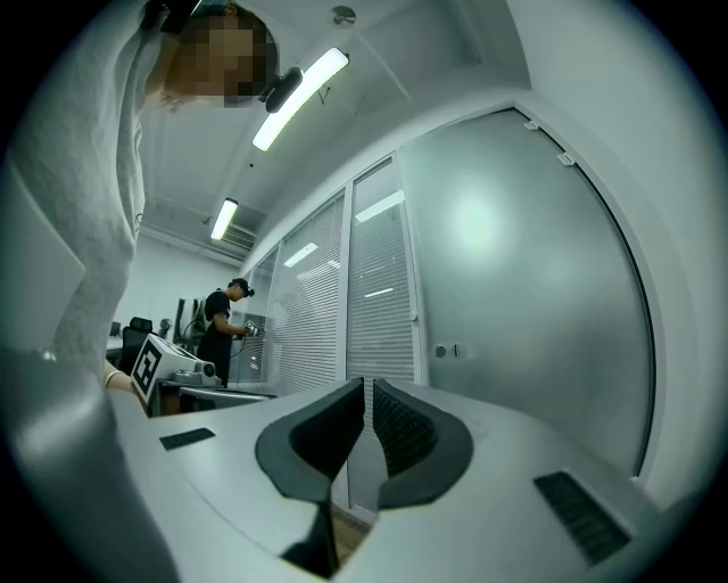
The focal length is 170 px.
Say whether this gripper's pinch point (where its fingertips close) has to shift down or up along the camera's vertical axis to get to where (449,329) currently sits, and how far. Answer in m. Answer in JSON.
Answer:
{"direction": "down", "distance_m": 0.083}

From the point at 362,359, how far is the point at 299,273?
1000 mm

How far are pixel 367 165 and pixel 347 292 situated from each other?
3.487 ft

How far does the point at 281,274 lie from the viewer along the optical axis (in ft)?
5.745

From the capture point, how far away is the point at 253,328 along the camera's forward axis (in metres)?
1.556

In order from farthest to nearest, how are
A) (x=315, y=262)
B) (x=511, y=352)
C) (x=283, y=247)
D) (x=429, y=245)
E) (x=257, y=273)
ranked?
(x=257, y=273) > (x=283, y=247) > (x=315, y=262) > (x=429, y=245) > (x=511, y=352)

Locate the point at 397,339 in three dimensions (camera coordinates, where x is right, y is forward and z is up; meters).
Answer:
(0.132, 0.718, -0.203)

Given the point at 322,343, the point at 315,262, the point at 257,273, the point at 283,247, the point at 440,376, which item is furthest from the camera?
the point at 257,273

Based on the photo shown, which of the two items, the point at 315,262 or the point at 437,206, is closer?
the point at 437,206

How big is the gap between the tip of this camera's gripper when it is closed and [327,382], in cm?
99.3

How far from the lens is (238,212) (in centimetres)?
305.8

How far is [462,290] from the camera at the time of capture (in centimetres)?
59.4

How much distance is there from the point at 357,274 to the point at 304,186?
1.953 m

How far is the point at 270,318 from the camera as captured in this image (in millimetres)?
1699

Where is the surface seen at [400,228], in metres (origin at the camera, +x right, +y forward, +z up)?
(0.177, 0.851, 0.336)

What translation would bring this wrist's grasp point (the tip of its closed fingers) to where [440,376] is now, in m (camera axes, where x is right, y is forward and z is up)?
(0.279, 0.461, -0.255)

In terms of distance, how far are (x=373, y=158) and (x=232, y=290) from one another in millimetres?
1914

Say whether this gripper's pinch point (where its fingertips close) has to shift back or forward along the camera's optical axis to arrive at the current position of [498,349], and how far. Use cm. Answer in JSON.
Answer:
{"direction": "forward", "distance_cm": 36.6}

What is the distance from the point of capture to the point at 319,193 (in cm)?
166.2

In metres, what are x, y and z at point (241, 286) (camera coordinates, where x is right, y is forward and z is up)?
(-1.416, 1.688, 0.074)

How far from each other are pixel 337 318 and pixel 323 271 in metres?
0.400

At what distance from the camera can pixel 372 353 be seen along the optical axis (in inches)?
31.06

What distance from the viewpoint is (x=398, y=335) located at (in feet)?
2.365

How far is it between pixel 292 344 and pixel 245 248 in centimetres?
357.4

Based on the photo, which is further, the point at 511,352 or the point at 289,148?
the point at 289,148

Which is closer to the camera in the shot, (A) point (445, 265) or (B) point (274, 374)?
(A) point (445, 265)

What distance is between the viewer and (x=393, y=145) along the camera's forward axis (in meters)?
1.084
